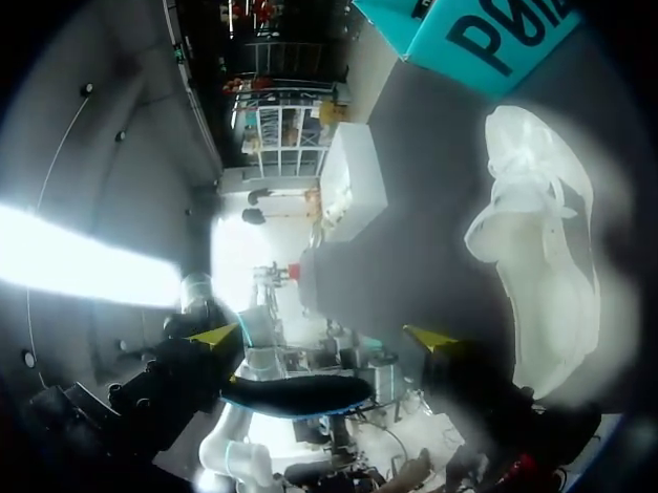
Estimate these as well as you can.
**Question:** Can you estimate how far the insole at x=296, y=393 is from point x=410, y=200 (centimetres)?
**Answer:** 42.3 centimetres

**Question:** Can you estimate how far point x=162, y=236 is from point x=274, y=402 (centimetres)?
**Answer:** 437.5 centimetres

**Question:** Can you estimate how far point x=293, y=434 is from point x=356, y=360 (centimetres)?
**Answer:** 323.5 centimetres

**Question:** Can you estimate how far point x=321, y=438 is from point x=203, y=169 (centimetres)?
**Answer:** 664.6 centimetres

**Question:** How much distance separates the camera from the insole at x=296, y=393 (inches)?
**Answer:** 7.4 inches

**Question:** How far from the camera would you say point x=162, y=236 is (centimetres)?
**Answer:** 328.4 centimetres

